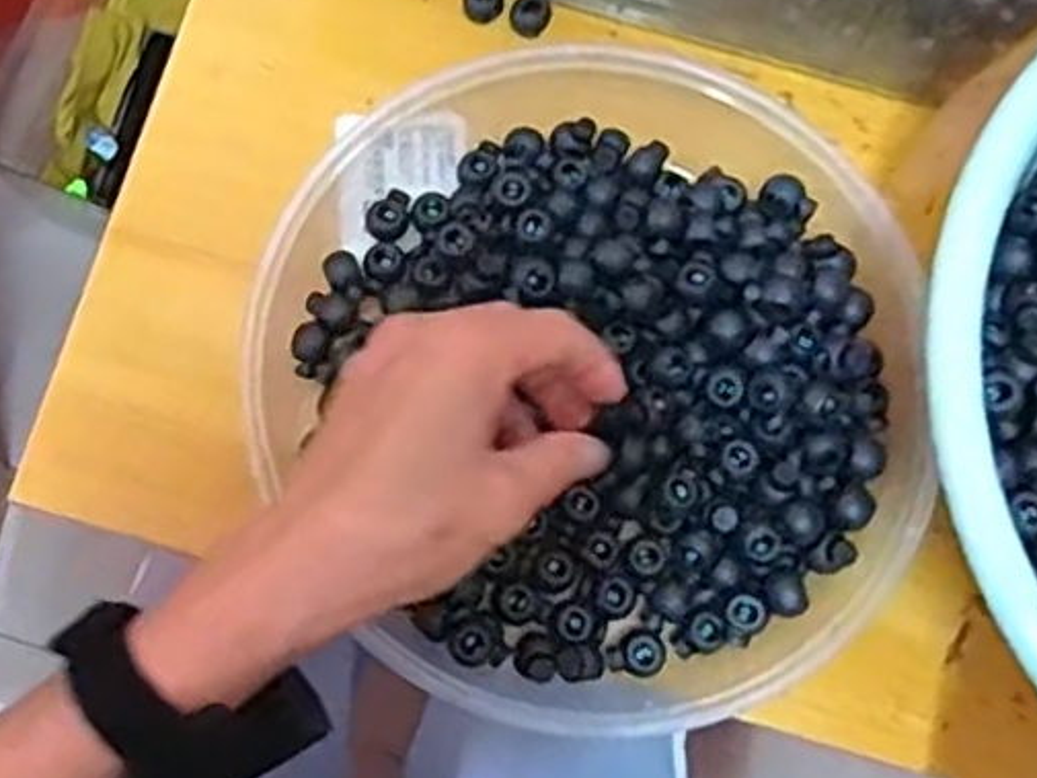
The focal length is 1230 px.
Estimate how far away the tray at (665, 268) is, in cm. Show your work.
Edge pixels: (241, 390), (923, 390)
Physical size: about 23.2 cm
Size in pixels = 923 - 241 = 682 px
Distance from the camera = focal length * physical size / size in pixels = 1230 * 23.2 / 682 = 41.8 cm
